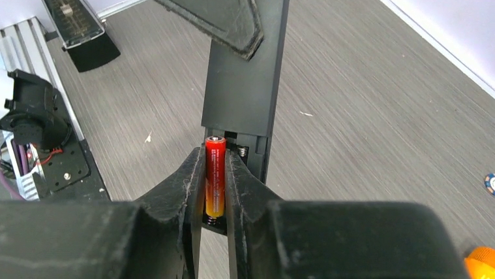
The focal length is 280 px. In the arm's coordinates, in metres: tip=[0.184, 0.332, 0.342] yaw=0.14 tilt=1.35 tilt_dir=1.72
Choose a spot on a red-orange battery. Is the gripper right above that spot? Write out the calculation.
Red-orange battery: at (215, 142)
Spot straight below the gripper: (214, 155)
Offset right in the picture ≈ 0.001 m
Offset up in the picture ≈ 0.002 m
Picture right, in the arm's axes = (cos(yaw), sin(yaw)) = (cos(0.14), sin(0.14)) = (0.990, 0.140)
Picture up, in the arm's axes = (-sin(yaw), cos(yaw)) = (-0.140, 0.990)
Move = offset right · picture right + offset up · picture up = 0.001 · (0.990, 0.140) + 0.002 · (-0.140, 0.990) = (0.001, 0.002) m
New position = tip + move = (0.184, 0.332) + (0.001, 0.002) = (0.185, 0.334) m
Length of the move = √(0.001² + 0.002²) = 0.002 m
Lined up (within 0.02 m)? 0.002 < 0.02, so yes
